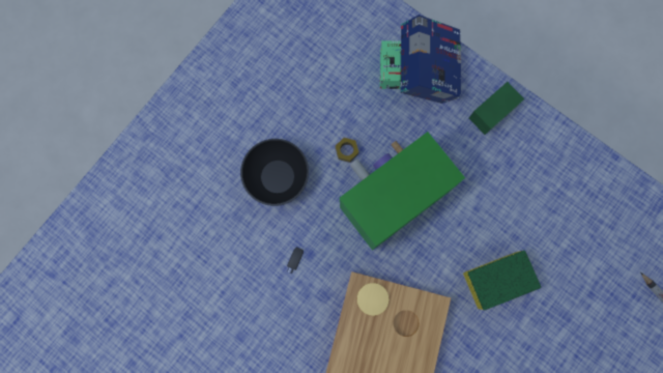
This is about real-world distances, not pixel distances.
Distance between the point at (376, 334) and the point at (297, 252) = 16 centimeters
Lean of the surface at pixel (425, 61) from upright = 55°
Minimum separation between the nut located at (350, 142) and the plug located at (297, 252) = 14 centimeters
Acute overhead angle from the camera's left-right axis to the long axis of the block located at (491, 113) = 41°
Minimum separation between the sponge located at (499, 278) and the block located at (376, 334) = 3 centimeters
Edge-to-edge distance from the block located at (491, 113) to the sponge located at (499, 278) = 18 centimeters
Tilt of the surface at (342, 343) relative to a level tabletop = 0°
